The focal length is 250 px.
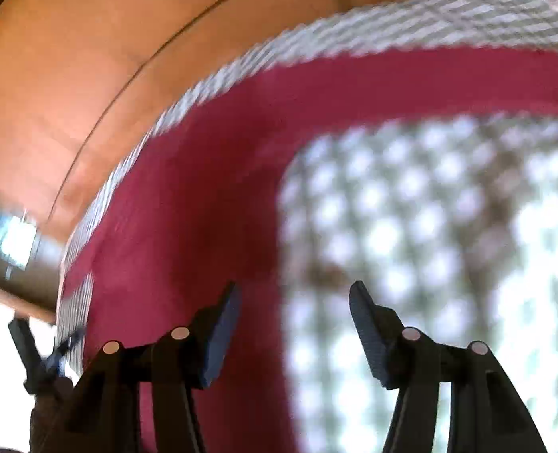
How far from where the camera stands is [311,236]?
179 millimetres

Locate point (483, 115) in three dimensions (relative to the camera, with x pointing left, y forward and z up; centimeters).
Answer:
(-16.6, 13.3, 9.2)

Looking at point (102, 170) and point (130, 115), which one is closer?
point (130, 115)

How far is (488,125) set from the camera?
131mm

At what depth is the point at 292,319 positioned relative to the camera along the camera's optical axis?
16.0 centimetres

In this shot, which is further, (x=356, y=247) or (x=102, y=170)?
(x=102, y=170)

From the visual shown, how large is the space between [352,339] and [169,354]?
10.8 cm

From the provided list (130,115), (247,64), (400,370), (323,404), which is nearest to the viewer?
(400,370)

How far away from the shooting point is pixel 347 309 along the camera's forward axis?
0.472ft

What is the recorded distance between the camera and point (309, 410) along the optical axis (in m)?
0.127

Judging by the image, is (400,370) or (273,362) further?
(273,362)

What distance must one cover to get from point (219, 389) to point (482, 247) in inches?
8.54

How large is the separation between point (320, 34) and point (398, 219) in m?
0.318

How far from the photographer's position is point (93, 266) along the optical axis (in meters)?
0.420

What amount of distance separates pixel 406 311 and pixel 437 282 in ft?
0.084

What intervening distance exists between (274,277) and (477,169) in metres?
0.171

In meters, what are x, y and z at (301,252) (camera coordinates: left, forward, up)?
(-0.016, 0.178, -0.019)

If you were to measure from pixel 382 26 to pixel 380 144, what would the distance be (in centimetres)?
23.7

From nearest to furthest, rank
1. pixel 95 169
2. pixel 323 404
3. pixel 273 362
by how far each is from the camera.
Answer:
pixel 323 404 → pixel 273 362 → pixel 95 169

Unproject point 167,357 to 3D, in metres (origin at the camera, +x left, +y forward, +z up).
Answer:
(0.037, 0.066, -0.042)

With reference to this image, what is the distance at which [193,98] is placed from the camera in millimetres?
423

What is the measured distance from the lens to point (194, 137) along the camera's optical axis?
12.27 inches

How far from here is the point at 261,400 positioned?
145mm
